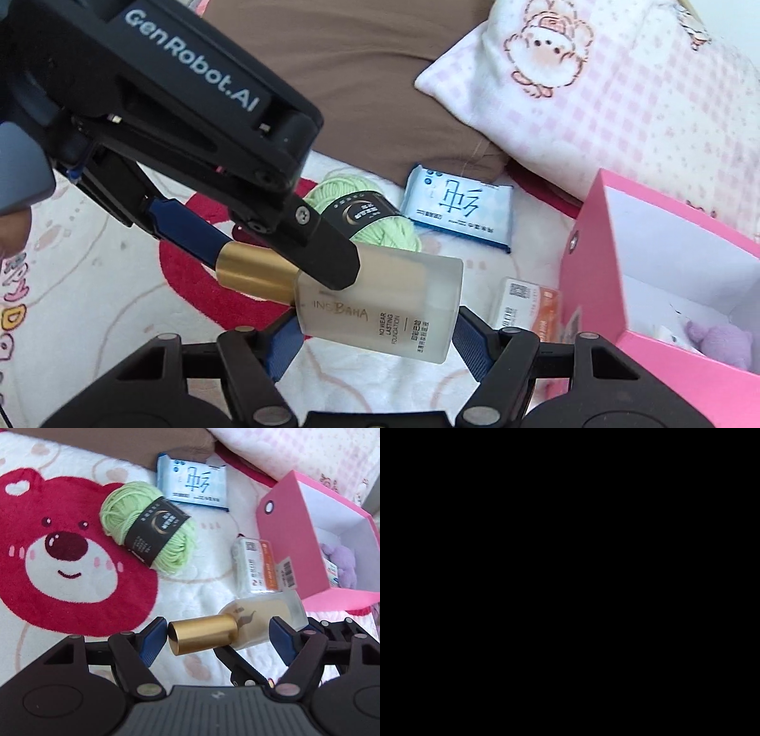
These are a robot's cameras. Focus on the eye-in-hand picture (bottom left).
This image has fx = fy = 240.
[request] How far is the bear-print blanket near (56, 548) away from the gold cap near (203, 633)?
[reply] 206 millimetres
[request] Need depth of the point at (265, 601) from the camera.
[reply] 170 millimetres
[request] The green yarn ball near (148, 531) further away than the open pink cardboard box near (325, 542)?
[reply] no
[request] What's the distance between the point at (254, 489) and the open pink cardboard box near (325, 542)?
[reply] 212 millimetres
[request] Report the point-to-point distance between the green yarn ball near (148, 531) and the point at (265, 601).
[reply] 141 millimetres
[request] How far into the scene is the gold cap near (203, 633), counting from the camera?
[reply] 147 millimetres
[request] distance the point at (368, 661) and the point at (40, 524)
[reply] 326 millimetres
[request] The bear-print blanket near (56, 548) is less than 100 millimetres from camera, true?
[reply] no
